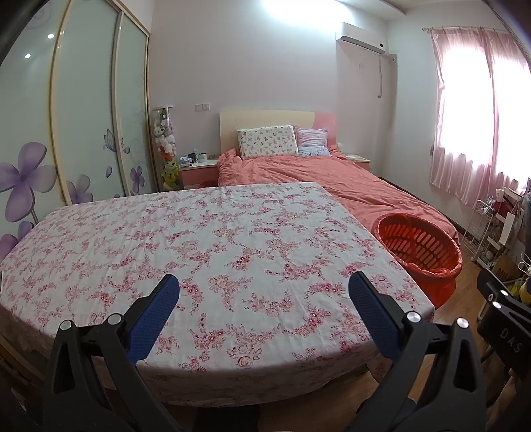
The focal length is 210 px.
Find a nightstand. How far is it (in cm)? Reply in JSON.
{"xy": [201, 171], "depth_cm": 211.3}
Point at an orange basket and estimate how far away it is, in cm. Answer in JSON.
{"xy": [426, 252], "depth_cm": 48.4}
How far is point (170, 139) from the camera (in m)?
2.06
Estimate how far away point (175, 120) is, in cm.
212.1
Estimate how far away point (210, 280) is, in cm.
30.8
